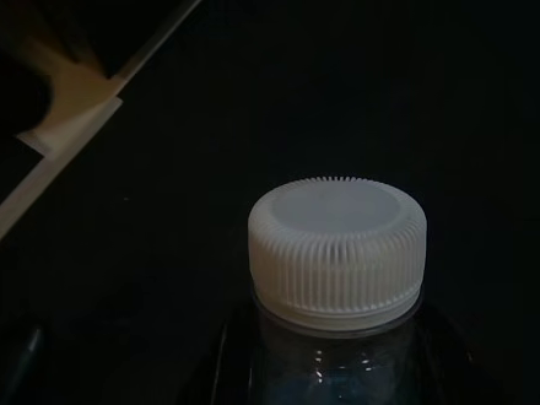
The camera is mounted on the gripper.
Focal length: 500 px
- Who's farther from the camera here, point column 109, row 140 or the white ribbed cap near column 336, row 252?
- Point column 109, row 140
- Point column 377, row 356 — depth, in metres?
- About 0.076 metres
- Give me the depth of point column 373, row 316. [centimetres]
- About 7.2 centimetres
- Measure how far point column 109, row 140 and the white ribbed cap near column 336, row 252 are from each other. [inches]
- About 22.7 inches
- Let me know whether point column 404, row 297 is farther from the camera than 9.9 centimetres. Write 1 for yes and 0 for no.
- 0
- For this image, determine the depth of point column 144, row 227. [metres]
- About 0.576 metres
